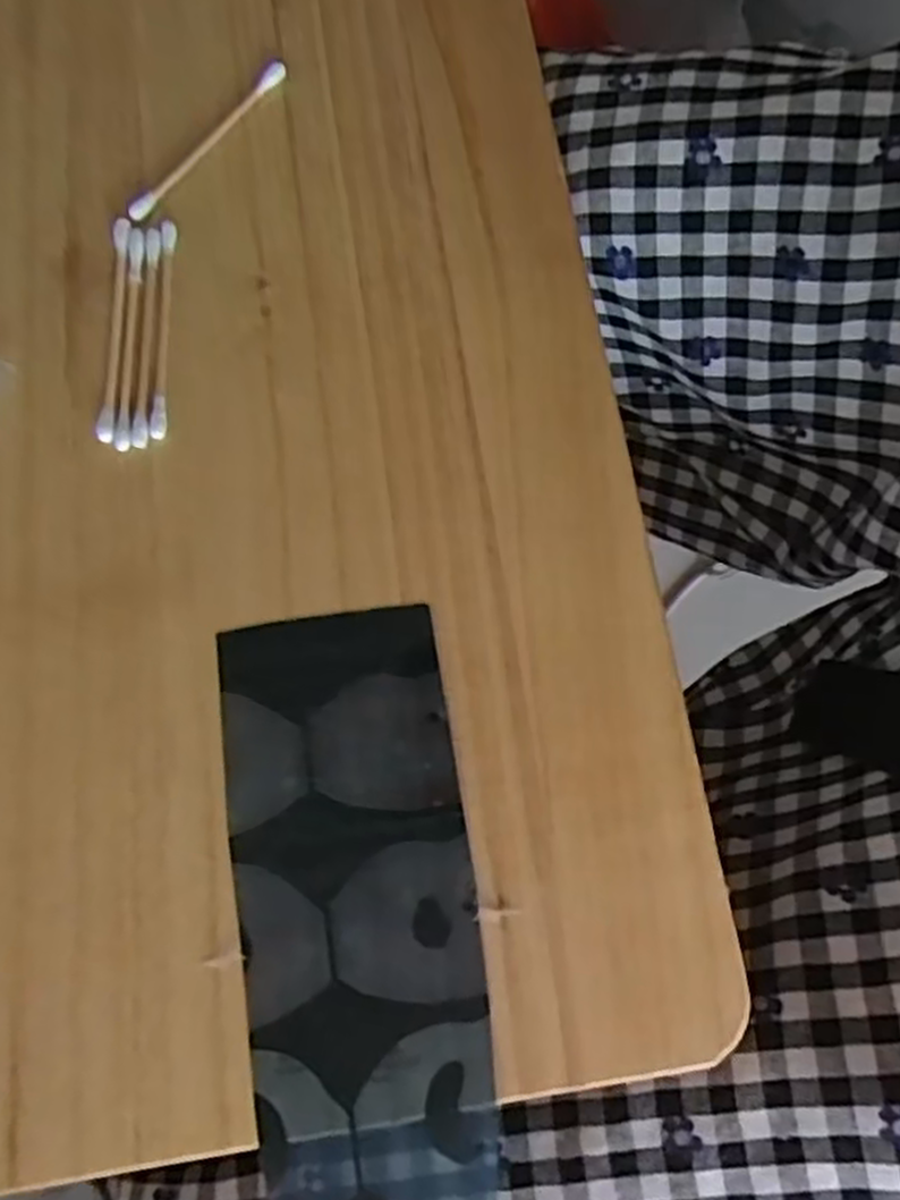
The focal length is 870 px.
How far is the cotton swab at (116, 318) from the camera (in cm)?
26.0
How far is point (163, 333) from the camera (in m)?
0.258
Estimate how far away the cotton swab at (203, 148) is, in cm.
27.9
